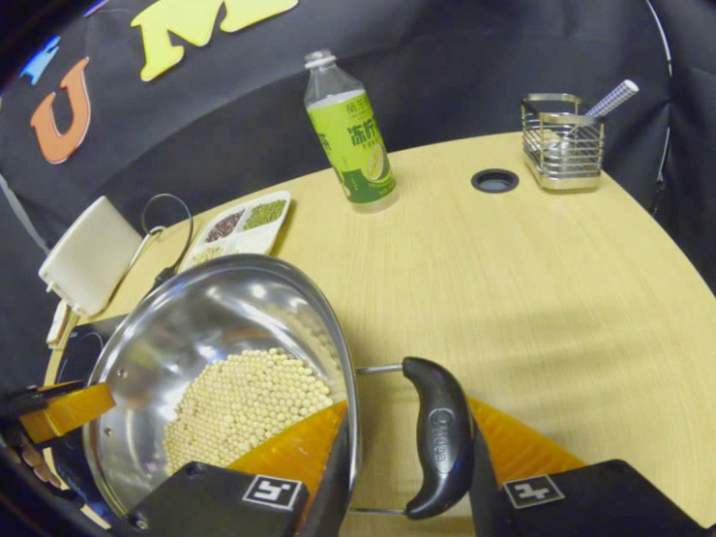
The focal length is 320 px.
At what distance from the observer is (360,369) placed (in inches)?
6.88

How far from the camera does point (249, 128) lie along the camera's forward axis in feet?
1.816

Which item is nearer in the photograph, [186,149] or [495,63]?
[495,63]

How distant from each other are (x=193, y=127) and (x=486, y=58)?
60.8cm

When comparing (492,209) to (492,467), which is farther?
(492,209)

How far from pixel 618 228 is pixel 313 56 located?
0.351m

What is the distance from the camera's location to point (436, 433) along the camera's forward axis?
0.319 ft

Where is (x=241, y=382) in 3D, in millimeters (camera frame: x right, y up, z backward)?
(-97, -102, -224)

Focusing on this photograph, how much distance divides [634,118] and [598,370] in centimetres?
68.7

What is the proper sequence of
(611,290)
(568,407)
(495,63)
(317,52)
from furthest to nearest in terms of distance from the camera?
(495,63), (317,52), (611,290), (568,407)

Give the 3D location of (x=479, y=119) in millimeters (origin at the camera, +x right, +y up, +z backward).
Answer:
(229, 343, -524)

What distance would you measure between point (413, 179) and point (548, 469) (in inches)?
15.03

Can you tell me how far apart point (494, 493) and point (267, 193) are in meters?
0.541

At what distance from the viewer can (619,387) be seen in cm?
12.9

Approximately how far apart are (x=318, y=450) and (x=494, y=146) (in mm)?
461

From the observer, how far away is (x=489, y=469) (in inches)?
2.86

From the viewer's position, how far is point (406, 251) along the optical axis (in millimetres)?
289

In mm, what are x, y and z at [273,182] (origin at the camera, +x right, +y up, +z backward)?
(-191, 215, -650)

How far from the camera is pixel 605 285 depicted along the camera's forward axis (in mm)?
183

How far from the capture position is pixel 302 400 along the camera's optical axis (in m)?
0.194

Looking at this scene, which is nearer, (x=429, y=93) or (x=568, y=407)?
(x=568, y=407)

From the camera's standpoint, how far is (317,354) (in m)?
0.206

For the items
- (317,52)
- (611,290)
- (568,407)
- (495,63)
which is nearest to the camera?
(568,407)
